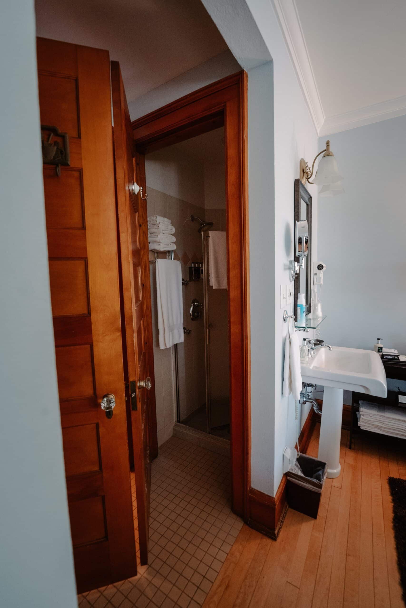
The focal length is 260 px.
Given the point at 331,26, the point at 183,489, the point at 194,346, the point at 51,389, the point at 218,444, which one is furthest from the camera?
the point at 194,346

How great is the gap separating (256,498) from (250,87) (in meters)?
2.13

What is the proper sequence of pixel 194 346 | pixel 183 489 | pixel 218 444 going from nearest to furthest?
1. pixel 183 489
2. pixel 218 444
3. pixel 194 346

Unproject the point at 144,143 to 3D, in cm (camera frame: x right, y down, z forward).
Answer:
(-38, -105, 169)

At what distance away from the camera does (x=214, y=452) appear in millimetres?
2098

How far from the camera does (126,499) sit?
1136mm

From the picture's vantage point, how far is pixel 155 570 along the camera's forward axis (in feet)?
4.05

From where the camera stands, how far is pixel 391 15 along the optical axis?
4.19 ft

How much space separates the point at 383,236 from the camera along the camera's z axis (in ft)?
7.11

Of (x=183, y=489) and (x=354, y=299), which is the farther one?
(x=354, y=299)

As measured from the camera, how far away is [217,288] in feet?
7.67

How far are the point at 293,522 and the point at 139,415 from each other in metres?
1.15

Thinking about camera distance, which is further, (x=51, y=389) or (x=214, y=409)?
(x=214, y=409)

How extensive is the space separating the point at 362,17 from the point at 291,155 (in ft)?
2.20

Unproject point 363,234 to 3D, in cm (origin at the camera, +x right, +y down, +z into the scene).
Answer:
(139, -61, 224)

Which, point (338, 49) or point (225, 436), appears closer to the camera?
point (338, 49)

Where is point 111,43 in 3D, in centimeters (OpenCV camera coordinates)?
(-47, -135, 134)

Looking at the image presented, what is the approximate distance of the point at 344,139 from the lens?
7.37 feet

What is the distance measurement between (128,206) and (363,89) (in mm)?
2011

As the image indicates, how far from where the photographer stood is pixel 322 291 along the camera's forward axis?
2441 mm

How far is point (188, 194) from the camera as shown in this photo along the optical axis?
2510mm

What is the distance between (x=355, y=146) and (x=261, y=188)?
1.59 metres

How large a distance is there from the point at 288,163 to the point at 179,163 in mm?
1255
